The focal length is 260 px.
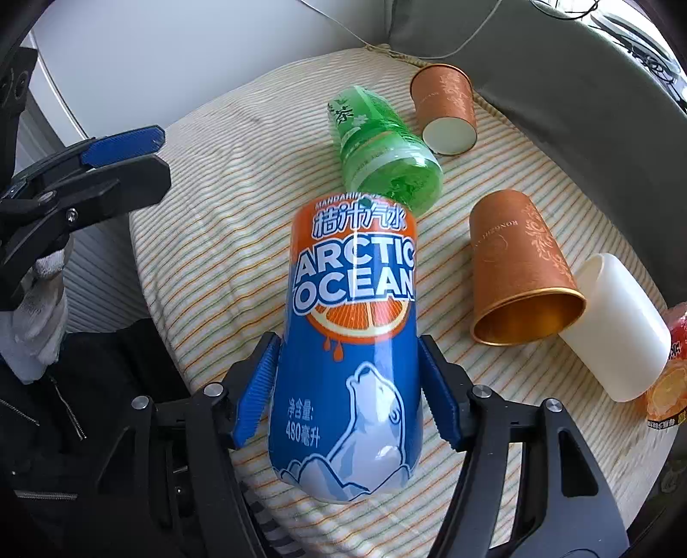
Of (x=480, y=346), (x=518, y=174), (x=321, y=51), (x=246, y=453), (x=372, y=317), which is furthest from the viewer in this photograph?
(x=321, y=51)

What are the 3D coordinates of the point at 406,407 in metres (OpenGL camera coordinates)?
(0.022, -0.049, -0.084)

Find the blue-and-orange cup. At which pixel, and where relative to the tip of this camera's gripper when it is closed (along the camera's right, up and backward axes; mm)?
[352, 344], offset (1, 12, 41)

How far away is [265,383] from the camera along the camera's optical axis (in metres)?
0.094

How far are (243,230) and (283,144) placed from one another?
10.5 centimetres

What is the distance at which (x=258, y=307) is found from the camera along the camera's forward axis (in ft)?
0.531

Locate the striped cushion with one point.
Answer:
(223, 206)

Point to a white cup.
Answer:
[618, 331]

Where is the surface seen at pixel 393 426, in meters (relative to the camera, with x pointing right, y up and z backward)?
(0.016, -0.053, -0.078)

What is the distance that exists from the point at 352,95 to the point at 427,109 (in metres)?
0.069

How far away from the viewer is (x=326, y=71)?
319 mm

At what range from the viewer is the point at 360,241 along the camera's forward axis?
10.4 cm

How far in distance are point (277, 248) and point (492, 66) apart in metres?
0.385

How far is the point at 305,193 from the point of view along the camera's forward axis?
20.3cm

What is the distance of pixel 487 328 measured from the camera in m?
0.144

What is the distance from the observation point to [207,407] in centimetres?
6.4

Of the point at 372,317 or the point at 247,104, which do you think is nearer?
the point at 372,317

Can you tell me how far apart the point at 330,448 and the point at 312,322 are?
46 mm

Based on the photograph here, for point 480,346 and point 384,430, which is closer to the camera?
point 384,430

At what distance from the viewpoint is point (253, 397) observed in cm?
7.9
